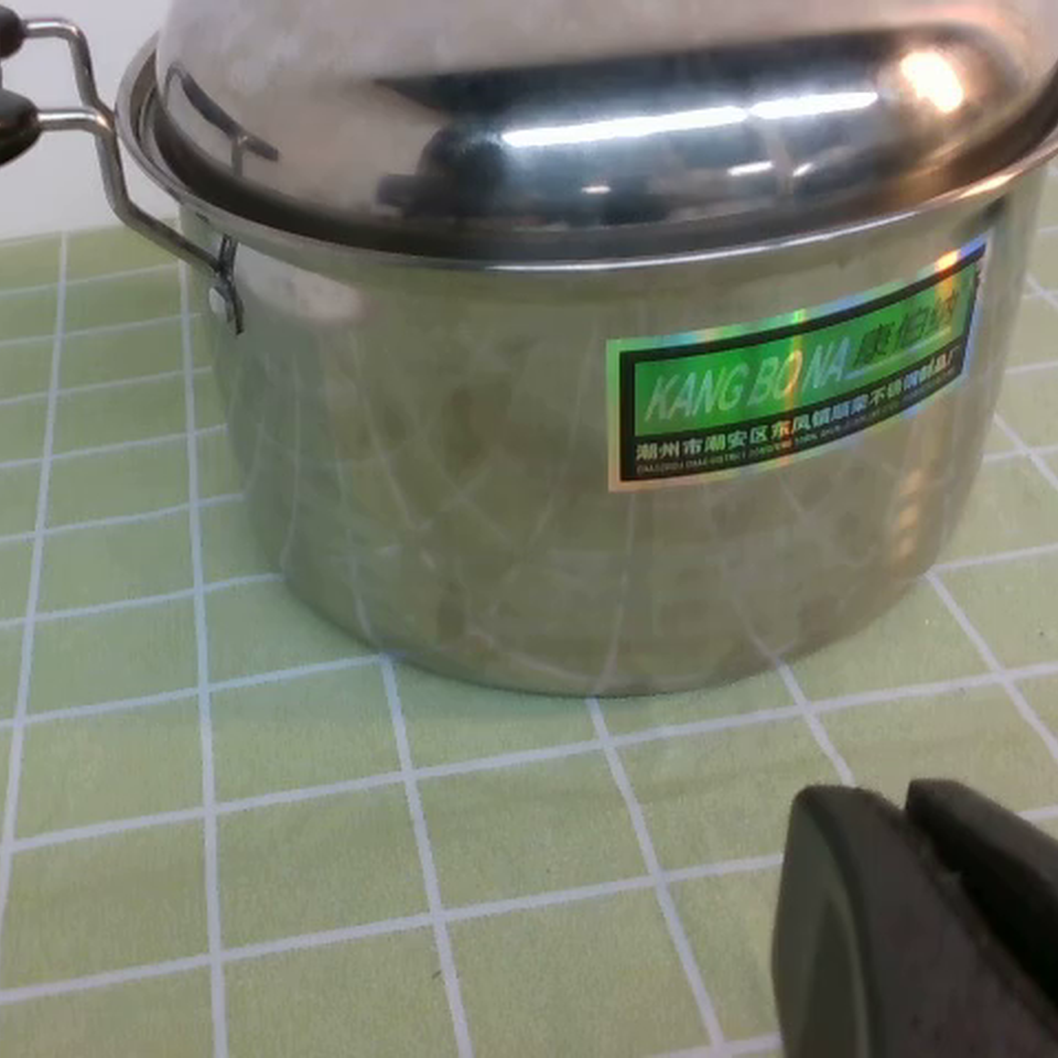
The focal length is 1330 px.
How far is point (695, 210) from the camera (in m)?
0.245
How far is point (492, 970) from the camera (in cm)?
28.2
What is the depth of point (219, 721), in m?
0.345
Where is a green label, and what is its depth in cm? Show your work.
Location: (801, 364)
Opposite edges: (608, 426), (975, 321)
Size in pixels = √((975 − 608)² + (426 − 321)²) = 382 px
Real size ≈ 8.0 cm
Distance from the camera = focal length × real size ÷ size in pixels = 1330 × 8.0 ÷ 382 = 27.9 cm
